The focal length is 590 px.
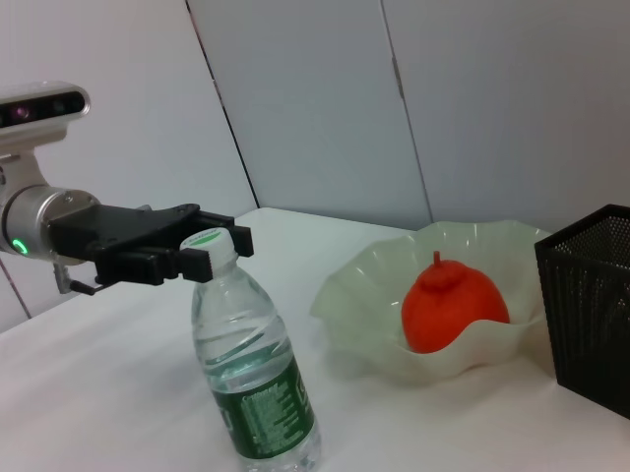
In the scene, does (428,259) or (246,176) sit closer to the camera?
(428,259)

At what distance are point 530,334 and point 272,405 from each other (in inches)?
8.13

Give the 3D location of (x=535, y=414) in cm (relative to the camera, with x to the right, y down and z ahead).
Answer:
(14.3, 11.9, 40.4)

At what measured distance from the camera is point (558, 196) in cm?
60.4

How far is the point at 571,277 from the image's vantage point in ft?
1.210

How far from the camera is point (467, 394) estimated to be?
44.1cm

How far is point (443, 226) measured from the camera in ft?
1.947

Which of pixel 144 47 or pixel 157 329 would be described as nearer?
pixel 157 329

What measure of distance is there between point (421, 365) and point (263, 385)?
0.127 meters

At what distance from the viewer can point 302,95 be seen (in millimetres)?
837

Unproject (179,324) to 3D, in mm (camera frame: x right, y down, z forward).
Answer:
(-166, 103, 699)

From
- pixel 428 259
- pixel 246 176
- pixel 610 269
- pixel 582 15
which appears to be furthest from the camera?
pixel 246 176

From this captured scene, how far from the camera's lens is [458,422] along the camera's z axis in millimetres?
417

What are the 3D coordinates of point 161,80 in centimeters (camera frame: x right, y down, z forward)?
(-24.8, -24.5, 93.2)

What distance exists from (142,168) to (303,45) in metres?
0.328

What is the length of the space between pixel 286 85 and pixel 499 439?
0.600 m

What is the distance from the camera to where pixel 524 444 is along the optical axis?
382mm

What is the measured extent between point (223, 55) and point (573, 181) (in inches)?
22.72

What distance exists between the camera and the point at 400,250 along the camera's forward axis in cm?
59.2

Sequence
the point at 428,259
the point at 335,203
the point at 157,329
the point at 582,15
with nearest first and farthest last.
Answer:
the point at 582,15, the point at 428,259, the point at 157,329, the point at 335,203

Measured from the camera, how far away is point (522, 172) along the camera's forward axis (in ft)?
2.050

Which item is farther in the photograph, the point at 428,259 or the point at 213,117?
the point at 213,117

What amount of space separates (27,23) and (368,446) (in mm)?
723
